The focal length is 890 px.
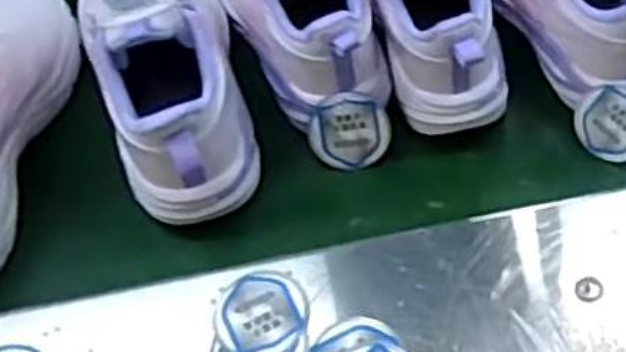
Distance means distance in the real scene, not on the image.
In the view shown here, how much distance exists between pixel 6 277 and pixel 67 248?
34 millimetres

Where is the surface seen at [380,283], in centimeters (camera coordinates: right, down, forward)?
(3.7, 5.7, 48.6)

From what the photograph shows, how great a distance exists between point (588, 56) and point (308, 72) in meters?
0.169

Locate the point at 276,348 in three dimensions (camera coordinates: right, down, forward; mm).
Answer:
(-17, 86, 470)

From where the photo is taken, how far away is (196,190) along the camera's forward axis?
0.514m

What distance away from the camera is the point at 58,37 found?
58.9cm

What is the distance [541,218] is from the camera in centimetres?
49.6

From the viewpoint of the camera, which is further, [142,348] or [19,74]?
[19,74]

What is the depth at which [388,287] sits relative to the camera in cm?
48.4

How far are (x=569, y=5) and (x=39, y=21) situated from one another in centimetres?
32.6

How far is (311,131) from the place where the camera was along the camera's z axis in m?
0.544

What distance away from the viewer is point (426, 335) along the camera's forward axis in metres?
0.466

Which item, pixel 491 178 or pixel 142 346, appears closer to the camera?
pixel 142 346

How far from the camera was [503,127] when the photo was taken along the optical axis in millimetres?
560

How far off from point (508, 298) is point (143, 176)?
214 millimetres

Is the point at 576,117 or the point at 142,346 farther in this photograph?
the point at 576,117

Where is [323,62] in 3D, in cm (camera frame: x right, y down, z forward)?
(0.6, -6.6, 52.1)

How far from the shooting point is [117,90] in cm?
50.6

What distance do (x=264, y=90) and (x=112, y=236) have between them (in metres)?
0.124

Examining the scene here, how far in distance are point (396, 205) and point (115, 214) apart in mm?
164

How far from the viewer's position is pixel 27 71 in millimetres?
559
